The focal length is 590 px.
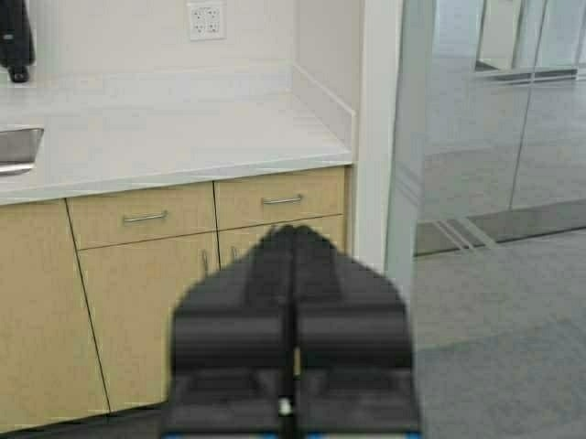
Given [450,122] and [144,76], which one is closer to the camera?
[450,122]

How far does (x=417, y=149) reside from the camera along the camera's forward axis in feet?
4.617

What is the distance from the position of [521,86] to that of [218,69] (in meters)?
0.937

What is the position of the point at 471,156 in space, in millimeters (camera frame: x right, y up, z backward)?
(357, 112, -1342)

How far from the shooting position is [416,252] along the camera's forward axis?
60.25 inches

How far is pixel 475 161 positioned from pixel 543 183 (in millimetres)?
168

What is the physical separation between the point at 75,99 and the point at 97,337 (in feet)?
2.349

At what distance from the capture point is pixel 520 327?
63.95 inches

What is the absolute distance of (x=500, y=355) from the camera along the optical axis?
159.7 cm

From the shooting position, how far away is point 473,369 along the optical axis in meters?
1.616

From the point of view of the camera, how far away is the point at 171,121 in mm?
1675

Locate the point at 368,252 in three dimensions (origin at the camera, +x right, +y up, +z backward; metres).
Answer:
(0.143, -0.124, -1.560)

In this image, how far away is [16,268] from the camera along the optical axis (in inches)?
53.67

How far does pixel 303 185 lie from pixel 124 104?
2.258ft

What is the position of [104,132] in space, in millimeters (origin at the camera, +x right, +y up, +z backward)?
(-564, 200, -1594)

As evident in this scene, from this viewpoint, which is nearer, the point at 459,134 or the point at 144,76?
the point at 459,134

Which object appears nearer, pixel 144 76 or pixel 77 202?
pixel 77 202

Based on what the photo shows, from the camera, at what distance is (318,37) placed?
64.67 inches

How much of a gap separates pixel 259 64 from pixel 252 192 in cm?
59.5

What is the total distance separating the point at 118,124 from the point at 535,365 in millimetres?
1325

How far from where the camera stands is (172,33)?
175.5 cm
